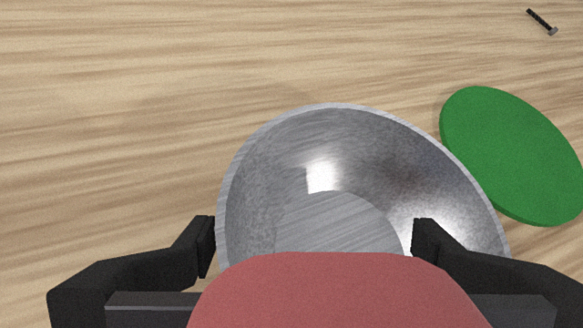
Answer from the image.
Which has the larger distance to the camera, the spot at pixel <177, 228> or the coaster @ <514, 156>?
From the camera's viewpoint, the farther of the spot at pixel <177, 228> and the coaster @ <514, 156> is the coaster @ <514, 156>.
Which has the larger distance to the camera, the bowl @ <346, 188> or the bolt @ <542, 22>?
From the camera's viewpoint, the farther of the bowl @ <346, 188> and the bolt @ <542, 22> is the bolt.
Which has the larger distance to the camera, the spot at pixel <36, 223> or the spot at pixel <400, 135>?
From the camera's viewpoint, the farther of the spot at pixel <36, 223> and the spot at pixel <400, 135> is the spot at pixel <400, 135>.
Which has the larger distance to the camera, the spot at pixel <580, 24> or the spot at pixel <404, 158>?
From the camera's viewpoint, the farther of the spot at pixel <580, 24> and the spot at pixel <404, 158> is the spot at pixel <580, 24>.
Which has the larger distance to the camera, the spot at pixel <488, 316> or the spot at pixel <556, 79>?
From the camera's viewpoint, the farther of the spot at pixel <488, 316> and the spot at pixel <556, 79> is the spot at pixel <556, 79>.
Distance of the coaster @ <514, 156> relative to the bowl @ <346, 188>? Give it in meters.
The straight-line distance between the bowl @ <346, 188> and the coaster @ <514, 156> is 0.118 meters.
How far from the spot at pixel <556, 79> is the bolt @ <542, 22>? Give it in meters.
The estimated distance from the spot at pixel <556, 79> to the bolt @ <542, 22> is 0.069 meters.
